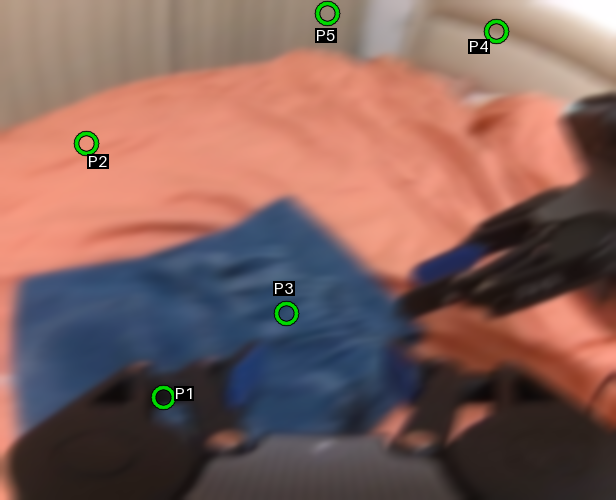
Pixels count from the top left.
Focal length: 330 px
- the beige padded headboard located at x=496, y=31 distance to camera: 102.2 centimetres.
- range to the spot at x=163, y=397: 8.4 centimetres.
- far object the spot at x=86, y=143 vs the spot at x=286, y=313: The spot at x=86, y=143.
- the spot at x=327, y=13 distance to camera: 161.2 centimetres.
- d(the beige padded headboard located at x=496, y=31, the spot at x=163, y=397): 164.2 centimetres.
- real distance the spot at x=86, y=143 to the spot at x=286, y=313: 60.4 centimetres.
